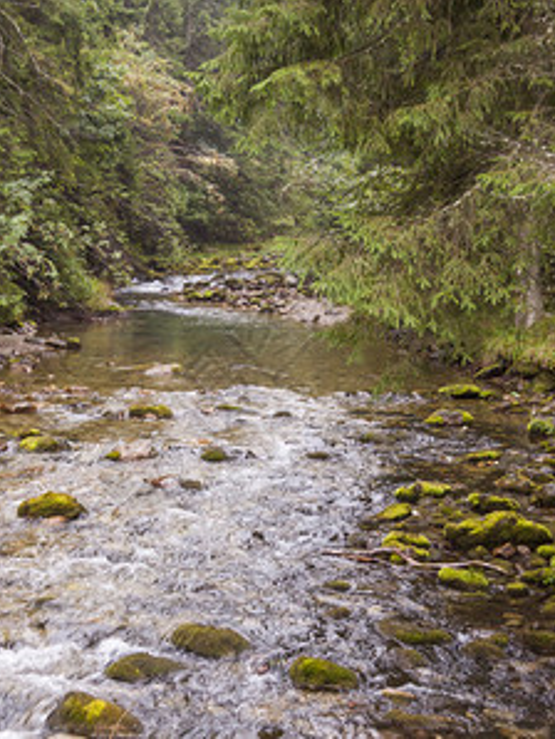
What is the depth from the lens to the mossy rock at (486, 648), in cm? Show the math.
Edges: (464, 648), (508, 643)
Real span across the line of sight ≈ 32.6 cm
Span in the image = sqrt((508 - 464)^2 + (648 - 643)^2) = 44 px
Focal length ≈ 630 px
Depth = focal length * real span / span in the image = 630 * 32.6 / 44 = 466.8 cm
